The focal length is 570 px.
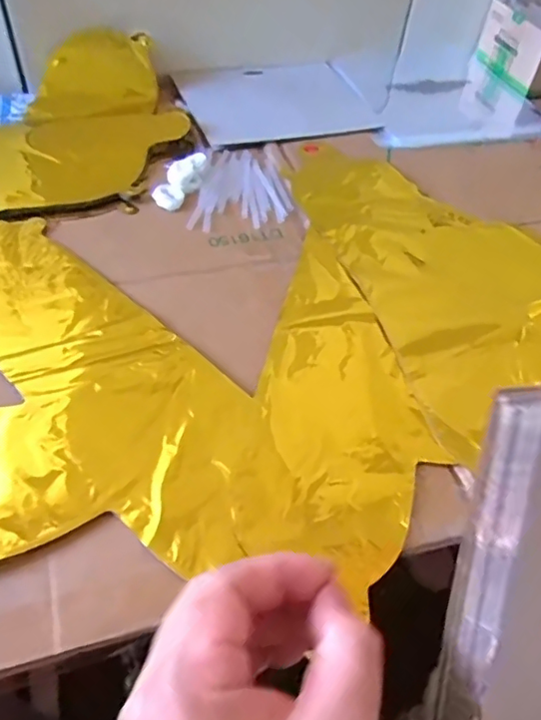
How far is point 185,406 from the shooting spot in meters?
0.369

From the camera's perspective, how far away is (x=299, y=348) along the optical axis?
1.347ft

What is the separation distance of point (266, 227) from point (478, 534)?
1.217 ft

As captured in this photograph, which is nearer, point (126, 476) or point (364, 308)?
point (126, 476)

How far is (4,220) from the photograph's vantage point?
1.543 feet

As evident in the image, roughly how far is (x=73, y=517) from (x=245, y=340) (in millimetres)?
166

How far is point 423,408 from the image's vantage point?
1.287 ft

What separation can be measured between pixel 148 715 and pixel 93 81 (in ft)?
2.008

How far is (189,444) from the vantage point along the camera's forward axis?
0.355m

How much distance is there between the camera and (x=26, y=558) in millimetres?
302

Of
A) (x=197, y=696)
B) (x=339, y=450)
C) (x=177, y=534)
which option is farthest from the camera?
(x=339, y=450)

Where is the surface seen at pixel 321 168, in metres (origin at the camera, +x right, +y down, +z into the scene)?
(0.050, -0.187, 0.557)

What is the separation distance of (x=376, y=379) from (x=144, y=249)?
218 millimetres

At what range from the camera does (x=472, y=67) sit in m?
0.786

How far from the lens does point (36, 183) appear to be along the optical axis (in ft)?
1.658

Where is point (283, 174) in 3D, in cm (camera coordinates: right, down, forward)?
(1.3, -18.1, 55.8)

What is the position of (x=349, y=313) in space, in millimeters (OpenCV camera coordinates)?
(61, -36, 439)

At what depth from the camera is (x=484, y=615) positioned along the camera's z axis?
182 millimetres

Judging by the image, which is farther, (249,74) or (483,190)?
(249,74)

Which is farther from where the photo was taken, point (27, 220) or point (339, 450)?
point (27, 220)

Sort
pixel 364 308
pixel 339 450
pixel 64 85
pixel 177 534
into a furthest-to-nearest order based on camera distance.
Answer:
pixel 64 85
pixel 364 308
pixel 339 450
pixel 177 534

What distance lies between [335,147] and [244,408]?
340mm

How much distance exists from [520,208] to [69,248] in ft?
1.454
